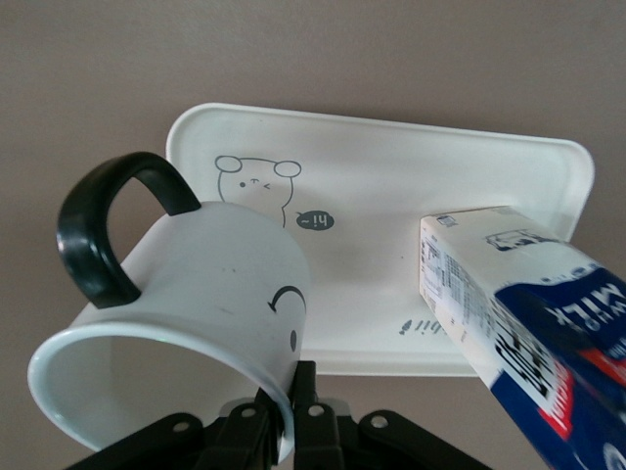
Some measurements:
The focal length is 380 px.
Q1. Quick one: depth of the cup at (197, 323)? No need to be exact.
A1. about 5 in

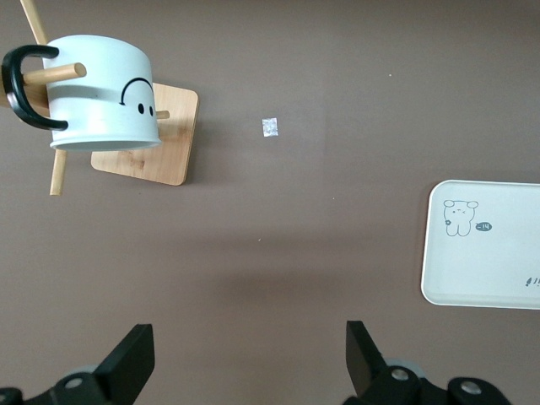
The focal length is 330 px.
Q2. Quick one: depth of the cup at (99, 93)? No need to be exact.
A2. about 11 in

